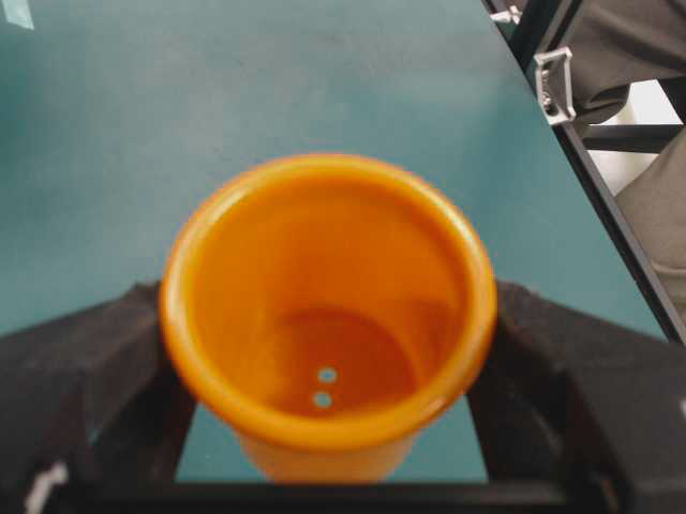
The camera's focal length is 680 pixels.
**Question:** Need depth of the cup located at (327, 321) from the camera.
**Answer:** about 16.8 cm

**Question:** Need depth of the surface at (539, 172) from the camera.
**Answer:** about 33.3 cm

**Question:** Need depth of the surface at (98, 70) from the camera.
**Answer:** about 34.2 cm

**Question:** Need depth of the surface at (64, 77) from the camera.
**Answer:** about 33.8 cm

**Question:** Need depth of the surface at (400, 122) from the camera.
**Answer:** about 34.0 cm

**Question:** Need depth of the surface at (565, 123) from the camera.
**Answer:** about 35.3 cm

